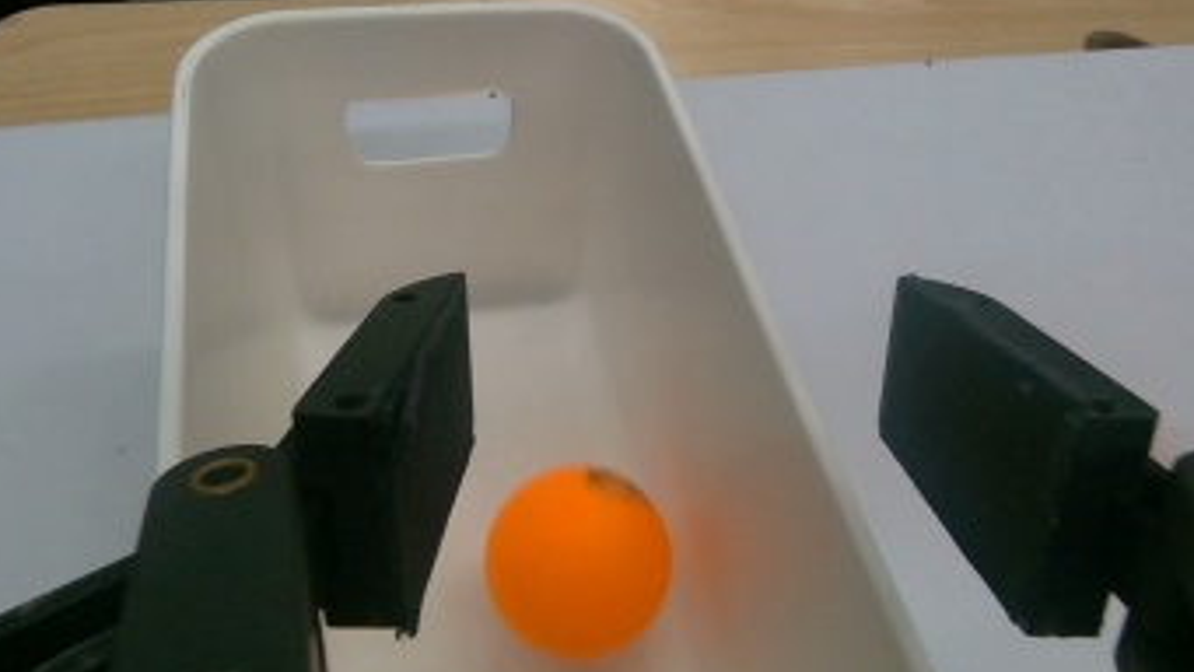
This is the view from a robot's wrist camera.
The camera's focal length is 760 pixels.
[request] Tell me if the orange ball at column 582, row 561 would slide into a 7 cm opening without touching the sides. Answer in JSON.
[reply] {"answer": true}
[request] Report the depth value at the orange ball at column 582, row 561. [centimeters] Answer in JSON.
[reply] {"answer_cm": 15.9}
